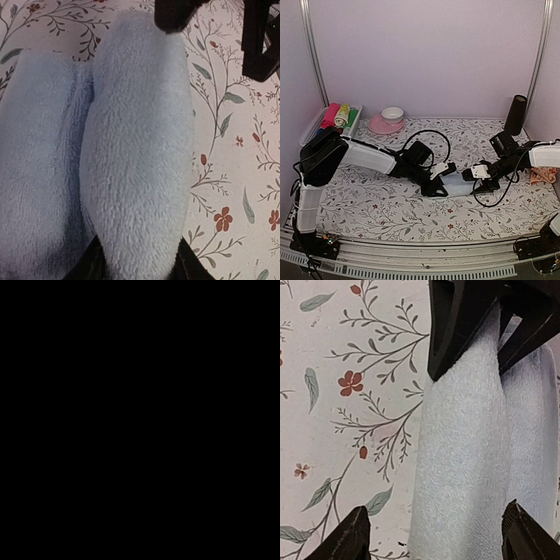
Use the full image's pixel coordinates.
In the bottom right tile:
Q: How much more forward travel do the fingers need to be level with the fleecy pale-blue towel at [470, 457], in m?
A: 0.037 metres
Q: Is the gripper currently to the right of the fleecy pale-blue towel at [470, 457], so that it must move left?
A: no
